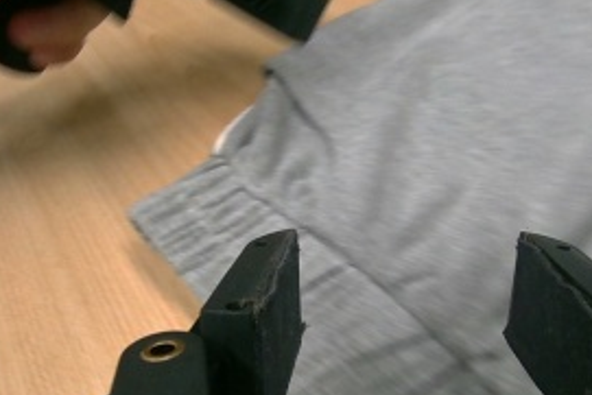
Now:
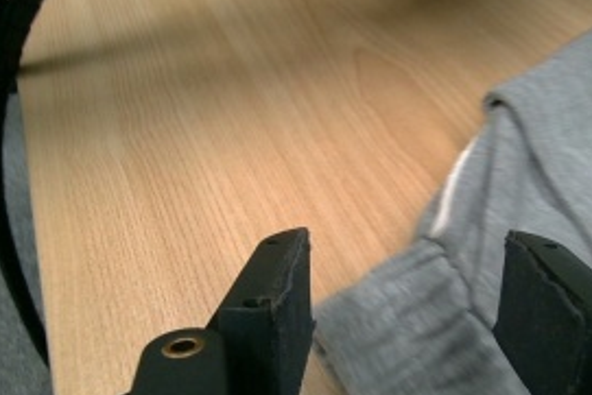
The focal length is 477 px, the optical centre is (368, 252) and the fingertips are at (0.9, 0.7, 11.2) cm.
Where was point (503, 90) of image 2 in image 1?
[270, 63]
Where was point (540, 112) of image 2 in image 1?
[297, 71]
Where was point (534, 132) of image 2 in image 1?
[293, 83]
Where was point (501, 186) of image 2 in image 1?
[267, 118]
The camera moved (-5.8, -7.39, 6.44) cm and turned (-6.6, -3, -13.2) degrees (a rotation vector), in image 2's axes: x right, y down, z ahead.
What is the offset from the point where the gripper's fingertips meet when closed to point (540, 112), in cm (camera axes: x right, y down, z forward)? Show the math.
In image 1: (297, 71)
Lens distortion: small
With the camera's turn undone = (297, 71) rotated by (6.6, 3, 13.2) degrees = (371, -3)
Shift in x = 371 - 540 = -169 px
Pixels from centre = 371 - 368 = 3 px
Depth = (focal length * move right - pixels from centre * move ahead) / shift = (477 * (-5.8) - 3 * 6.44) / (-169) = (-2766.6 - 19.32) / (-169) = -2785.92 / (-169) = 16.5 cm
Right of the camera = (x - centre x) * depth / focal length = (540 - 368) * 16.5 / 477 = 5.9 cm
Down from the camera = (y - centre y) * depth / focal length = (112 - 252) * 16.5 / 477 = -4.8 cm
Offset = (right, down, depth) - fingertips = (5.9, -4.8, 16.5) - (0.9, 0.7, 11.2) = (5.0, -5.5, 5.3) cm
Between the fingers? no
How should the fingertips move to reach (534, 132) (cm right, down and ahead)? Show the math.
In image 1: (293, 83)
Lens distortion: small
With the camera's turn undone = (293, 83) rotated by (6.6, 3, 13.2) degrees = (364, 9)
Shift in x = 364 - 534 = -170 px
Pixels from centre = 364 - 368 = -4 px
Depth = (focal length * move right - pixels from centre * move ahead) / shift = (477 * (-5.8) - (-4) * 6.44) / (-170) = (-2766.6 - (-25.76)) / (-170) = -2740.84 / (-170) = 16.1 cm
Right of the camera = (x - centre x) * depth / focal length = (534 - 368) * 16.1 / 477 = 5.6 cm
Down from the camera = (y - centre y) * depth / focal length = (132 - 252) * 16.1 / 477 = -4.1 cm
Offset = (right, down, depth) - fingertips = (5.6, -4.1, 16.1) - (0.9, 0.7, 11.2) = (4.7, -4.8, 4.9) cm
Between the fingers? no
